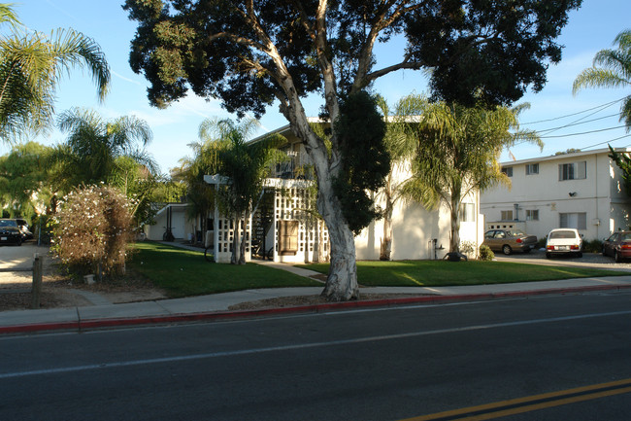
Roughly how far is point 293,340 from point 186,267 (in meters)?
9.48

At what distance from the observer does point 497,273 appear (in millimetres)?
17938

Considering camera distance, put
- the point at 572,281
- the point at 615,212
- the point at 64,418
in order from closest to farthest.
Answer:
1. the point at 64,418
2. the point at 572,281
3. the point at 615,212

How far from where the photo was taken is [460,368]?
251 inches

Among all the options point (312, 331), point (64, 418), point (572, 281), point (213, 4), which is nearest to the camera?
point (64, 418)

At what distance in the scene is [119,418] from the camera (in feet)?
15.4

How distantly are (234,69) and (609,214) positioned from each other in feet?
87.2

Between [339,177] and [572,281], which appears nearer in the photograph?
[339,177]

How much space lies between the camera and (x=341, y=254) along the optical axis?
12.0m

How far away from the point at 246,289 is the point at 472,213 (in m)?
15.4

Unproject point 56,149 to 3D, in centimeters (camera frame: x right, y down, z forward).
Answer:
(-1041, -246, 2092)

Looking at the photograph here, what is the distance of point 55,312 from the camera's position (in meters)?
10.1

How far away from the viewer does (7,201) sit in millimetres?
39406

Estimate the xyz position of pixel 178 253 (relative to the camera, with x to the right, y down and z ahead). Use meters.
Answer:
(-6.23, 1.94, 23.59)

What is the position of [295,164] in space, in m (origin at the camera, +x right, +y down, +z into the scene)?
(-0.94, -2.16, 24.64)

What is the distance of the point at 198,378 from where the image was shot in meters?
5.99

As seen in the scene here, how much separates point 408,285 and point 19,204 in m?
34.3

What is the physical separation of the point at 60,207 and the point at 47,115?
4.15m

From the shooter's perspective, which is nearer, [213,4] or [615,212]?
[213,4]

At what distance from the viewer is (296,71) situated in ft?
48.6

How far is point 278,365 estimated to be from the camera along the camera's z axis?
662 centimetres

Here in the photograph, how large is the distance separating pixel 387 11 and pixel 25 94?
8667 millimetres

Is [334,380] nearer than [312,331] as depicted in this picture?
Yes
